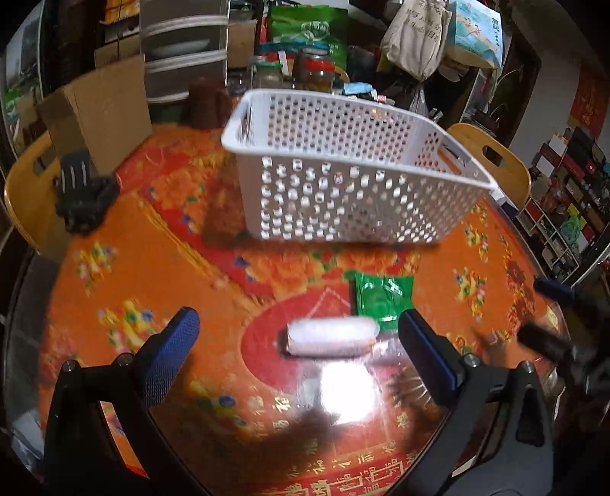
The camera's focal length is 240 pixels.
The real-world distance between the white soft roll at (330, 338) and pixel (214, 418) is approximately 12.0 cm.
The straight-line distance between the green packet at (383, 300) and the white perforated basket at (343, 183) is 12.1 cm.
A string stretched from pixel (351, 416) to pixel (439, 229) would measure 23.1 cm.
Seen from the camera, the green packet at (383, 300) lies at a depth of 22.0 cm.
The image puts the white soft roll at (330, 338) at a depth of 17.5 cm.
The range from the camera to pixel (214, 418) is 14.1 cm.
